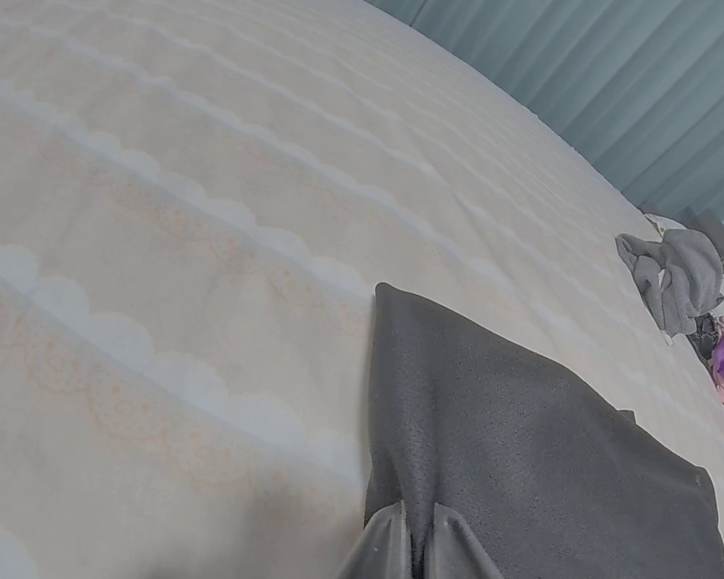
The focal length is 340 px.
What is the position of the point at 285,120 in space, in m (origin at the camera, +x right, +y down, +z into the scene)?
(-0.055, -0.118, 0.232)

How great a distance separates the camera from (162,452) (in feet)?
0.29

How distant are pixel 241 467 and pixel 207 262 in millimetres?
81

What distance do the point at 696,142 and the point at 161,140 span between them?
6.103 feet

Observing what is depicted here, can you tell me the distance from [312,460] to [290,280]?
0.08m

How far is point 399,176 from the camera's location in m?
0.25

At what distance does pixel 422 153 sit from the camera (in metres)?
0.29

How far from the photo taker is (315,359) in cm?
12.9

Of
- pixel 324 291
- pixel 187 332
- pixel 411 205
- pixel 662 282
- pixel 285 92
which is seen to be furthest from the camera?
pixel 662 282

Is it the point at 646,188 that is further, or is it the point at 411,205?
the point at 646,188

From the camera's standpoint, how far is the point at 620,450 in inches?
5.86

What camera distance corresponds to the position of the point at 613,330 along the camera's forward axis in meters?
0.27

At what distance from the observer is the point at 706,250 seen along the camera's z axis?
372mm

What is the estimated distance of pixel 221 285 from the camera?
133 mm

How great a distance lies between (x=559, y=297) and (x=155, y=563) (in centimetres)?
29.4

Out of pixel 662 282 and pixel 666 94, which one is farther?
pixel 666 94

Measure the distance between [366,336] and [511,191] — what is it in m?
0.29

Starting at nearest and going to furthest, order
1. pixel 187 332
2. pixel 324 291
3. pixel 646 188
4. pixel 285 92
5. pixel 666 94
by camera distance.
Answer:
pixel 187 332
pixel 324 291
pixel 285 92
pixel 666 94
pixel 646 188

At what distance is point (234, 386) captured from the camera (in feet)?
0.36

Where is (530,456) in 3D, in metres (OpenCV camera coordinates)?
(0.073, 0.072, 0.125)

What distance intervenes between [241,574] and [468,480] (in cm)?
8.1

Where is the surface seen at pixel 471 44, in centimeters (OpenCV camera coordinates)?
(39.9, -101.0, 120.1)
